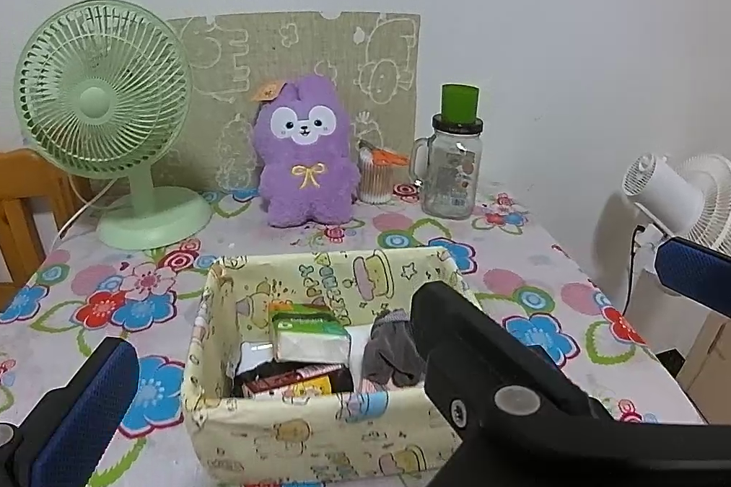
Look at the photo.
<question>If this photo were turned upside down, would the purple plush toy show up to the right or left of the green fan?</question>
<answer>left</answer>
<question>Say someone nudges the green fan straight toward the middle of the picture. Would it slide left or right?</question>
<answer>right</answer>
